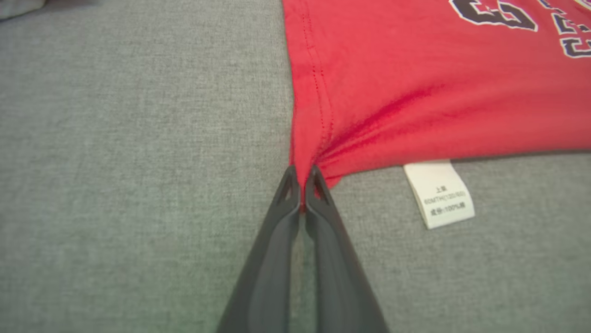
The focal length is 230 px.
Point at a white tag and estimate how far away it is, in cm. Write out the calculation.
Location: (441, 194)
Endpoints: (429, 162), (452, 223)
Size in the image = sqrt((452 - 429)^2 + (223 - 162)^2) = 65 px
Real size: about 2.9 cm
Distance = focal length * real size / size in the image = 230 * 2.9 / 65 = 10.3 cm
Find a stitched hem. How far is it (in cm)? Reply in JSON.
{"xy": [318, 83], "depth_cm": 11.8}
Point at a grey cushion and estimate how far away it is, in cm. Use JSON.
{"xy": [116, 162], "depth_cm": 9.3}
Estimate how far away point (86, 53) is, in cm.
11.7
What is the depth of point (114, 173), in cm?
9.1
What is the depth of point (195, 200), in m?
0.090
